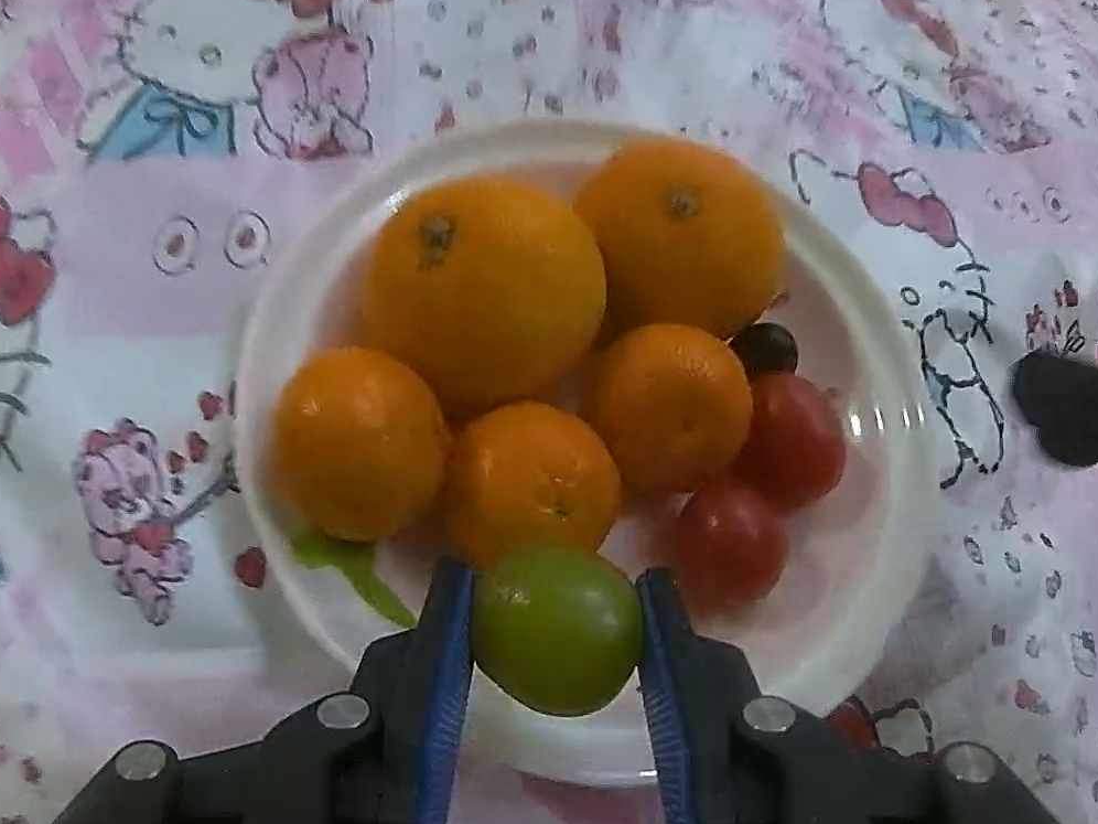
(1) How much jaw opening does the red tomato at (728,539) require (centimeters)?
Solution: 3.1 centimeters
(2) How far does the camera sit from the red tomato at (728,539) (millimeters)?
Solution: 163 millimeters
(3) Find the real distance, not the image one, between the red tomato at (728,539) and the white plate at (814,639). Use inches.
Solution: 1.5 inches
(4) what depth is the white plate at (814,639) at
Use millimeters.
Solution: 163 millimeters
